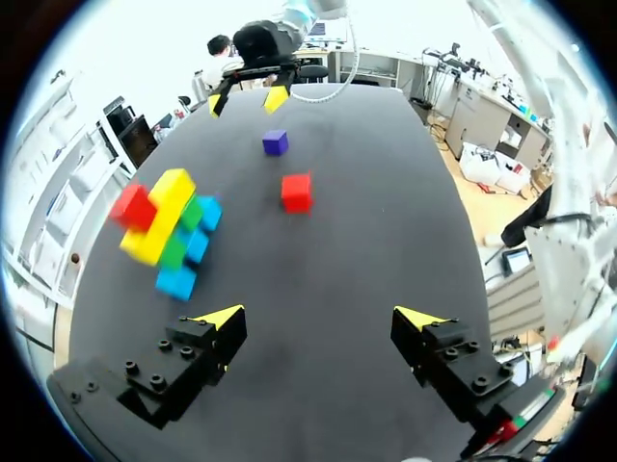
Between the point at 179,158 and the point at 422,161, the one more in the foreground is the point at 422,161.
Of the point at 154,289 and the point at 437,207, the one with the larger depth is the point at 437,207.
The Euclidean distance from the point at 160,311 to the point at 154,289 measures 33 mm.
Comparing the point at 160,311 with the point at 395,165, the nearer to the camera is the point at 160,311.
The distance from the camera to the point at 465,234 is 211 mm.
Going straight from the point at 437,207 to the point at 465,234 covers 53 mm.
